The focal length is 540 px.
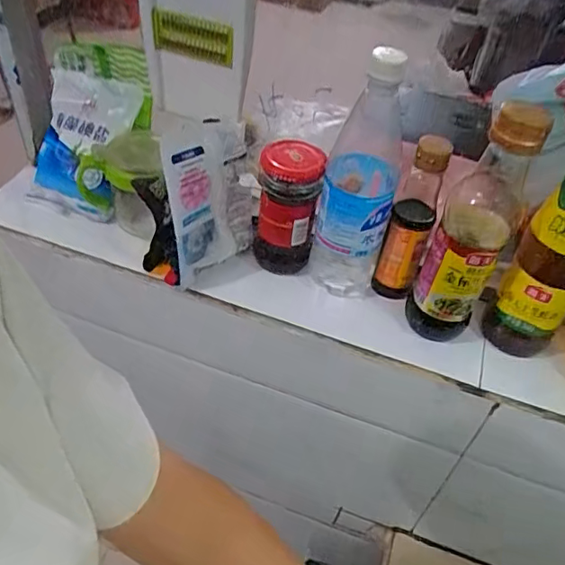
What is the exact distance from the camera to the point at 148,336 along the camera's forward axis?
650 millimetres

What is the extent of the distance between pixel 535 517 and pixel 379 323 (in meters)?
0.303

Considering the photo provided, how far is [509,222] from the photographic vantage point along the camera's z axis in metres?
0.482

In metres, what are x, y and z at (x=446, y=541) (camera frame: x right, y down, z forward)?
(0.218, 0.344, 0.712)

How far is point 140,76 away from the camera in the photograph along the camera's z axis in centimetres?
56.7

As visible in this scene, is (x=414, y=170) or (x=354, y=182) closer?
(x=414, y=170)

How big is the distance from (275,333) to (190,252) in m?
0.121

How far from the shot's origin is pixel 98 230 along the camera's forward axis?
62.0cm

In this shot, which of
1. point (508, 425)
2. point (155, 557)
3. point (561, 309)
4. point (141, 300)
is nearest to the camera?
point (155, 557)

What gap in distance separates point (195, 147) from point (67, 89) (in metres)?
0.211

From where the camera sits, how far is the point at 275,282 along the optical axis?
58.2cm

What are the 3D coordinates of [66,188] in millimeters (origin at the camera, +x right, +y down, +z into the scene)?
(-246, -107, 610)

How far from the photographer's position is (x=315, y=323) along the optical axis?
21.28 inches

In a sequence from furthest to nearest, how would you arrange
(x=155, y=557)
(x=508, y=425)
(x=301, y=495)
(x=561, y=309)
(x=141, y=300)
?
1. (x=301, y=495)
2. (x=141, y=300)
3. (x=508, y=425)
4. (x=561, y=309)
5. (x=155, y=557)

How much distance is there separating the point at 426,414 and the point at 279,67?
0.412 metres

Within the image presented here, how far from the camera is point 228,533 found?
353 millimetres

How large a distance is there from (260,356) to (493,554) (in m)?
0.409

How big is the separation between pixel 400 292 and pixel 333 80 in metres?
0.227

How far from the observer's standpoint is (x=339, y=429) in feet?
2.112

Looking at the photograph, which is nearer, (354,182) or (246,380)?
(354,182)

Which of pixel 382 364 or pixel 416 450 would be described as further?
pixel 416 450

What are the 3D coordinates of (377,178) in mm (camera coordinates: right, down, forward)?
(94, -103, 533)

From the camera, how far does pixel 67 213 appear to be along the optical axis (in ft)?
2.044
